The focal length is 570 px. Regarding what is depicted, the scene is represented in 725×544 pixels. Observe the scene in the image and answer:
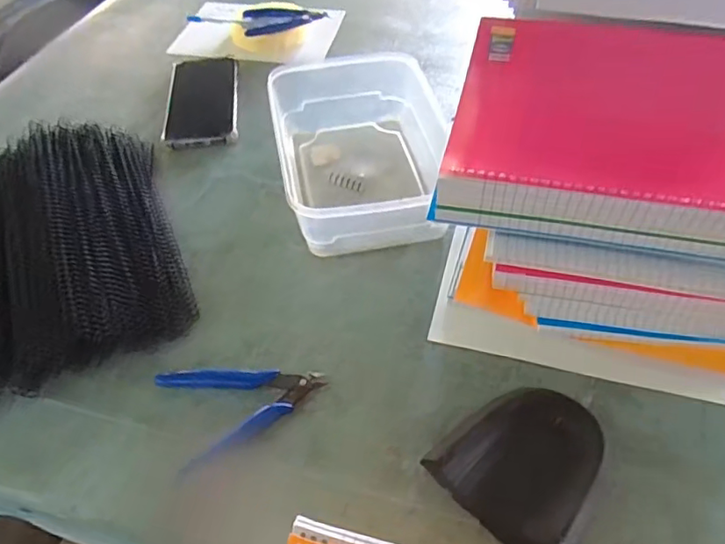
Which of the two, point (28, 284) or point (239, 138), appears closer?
point (28, 284)

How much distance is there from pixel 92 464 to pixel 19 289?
0.538ft

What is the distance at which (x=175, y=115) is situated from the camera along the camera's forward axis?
654 mm

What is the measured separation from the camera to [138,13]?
0.842 meters

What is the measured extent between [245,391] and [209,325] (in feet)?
0.233

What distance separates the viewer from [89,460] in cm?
39.8

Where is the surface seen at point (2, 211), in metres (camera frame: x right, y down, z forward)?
(-0.329, -0.056, 0.521)

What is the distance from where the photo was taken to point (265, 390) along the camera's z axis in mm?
426

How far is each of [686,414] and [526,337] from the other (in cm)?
12.2

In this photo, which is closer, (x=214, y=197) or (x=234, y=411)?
(x=234, y=411)

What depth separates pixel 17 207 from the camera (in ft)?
1.691

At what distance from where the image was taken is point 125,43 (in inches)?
31.06

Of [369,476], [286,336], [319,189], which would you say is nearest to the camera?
[369,476]

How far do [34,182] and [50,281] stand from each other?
12.5cm

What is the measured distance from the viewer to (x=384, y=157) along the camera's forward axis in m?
0.597

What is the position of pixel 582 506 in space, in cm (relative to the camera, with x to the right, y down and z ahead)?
(13.1, 14.0, 33.9)

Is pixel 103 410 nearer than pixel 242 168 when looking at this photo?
Yes

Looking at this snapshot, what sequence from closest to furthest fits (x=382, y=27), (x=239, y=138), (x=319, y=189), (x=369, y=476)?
1. (x=369, y=476)
2. (x=319, y=189)
3. (x=239, y=138)
4. (x=382, y=27)

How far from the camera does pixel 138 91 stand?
0.739 m

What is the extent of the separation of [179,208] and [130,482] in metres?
0.268

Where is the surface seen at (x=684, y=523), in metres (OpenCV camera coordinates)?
(0.205, 0.160, 0.363)

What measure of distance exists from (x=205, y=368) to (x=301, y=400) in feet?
0.273

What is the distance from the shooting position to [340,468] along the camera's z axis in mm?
387
